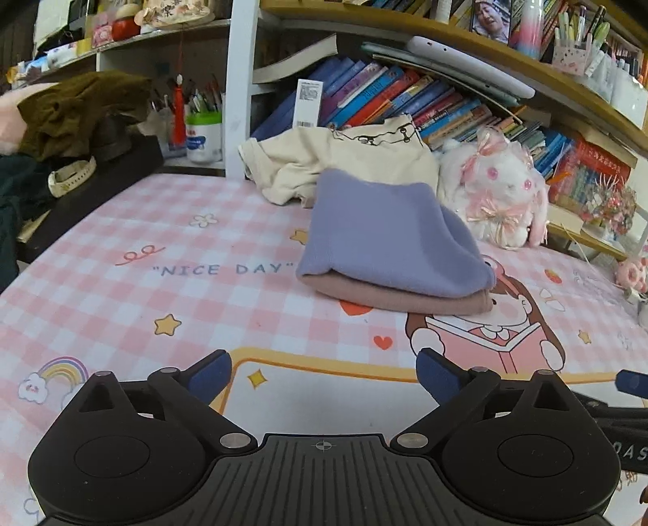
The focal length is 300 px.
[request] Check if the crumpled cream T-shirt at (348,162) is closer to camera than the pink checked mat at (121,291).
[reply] no
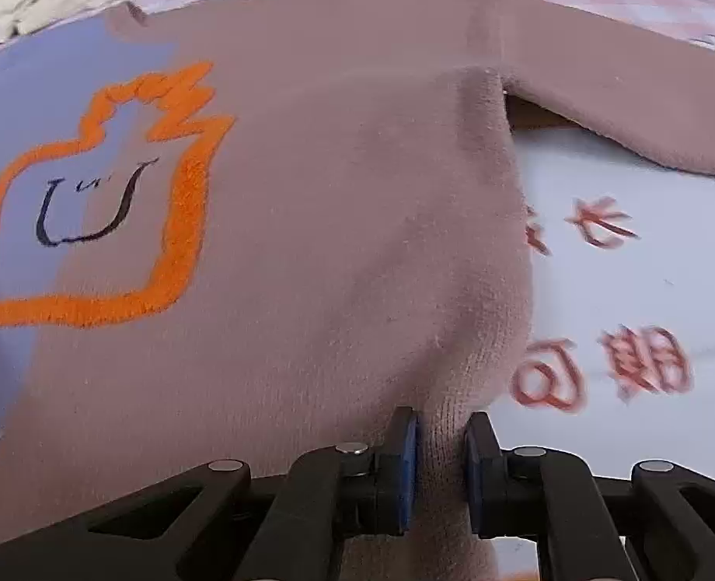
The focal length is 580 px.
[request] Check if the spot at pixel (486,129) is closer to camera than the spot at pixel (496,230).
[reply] no
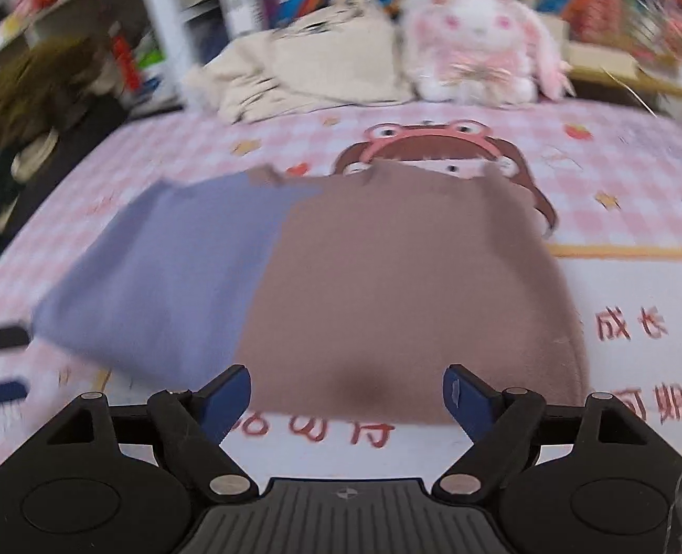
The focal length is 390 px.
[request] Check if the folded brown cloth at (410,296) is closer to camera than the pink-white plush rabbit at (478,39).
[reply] yes
